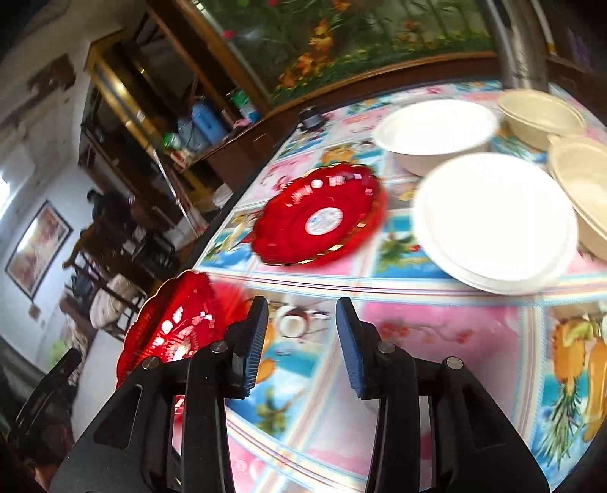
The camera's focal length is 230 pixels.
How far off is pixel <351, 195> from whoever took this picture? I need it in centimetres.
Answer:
25.5
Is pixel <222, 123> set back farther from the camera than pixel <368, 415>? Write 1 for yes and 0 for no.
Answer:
1
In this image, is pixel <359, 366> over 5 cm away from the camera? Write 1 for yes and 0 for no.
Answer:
1
